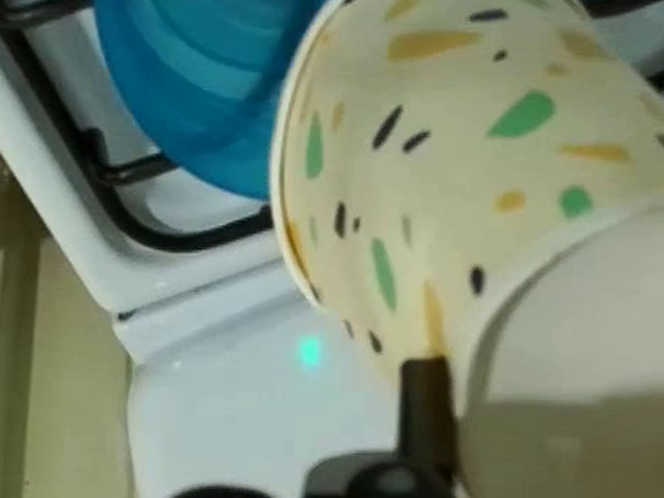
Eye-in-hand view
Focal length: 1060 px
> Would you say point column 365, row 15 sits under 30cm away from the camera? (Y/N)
Y
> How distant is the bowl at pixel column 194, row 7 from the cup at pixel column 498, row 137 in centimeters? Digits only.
16.5
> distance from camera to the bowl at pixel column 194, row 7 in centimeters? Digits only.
30.7
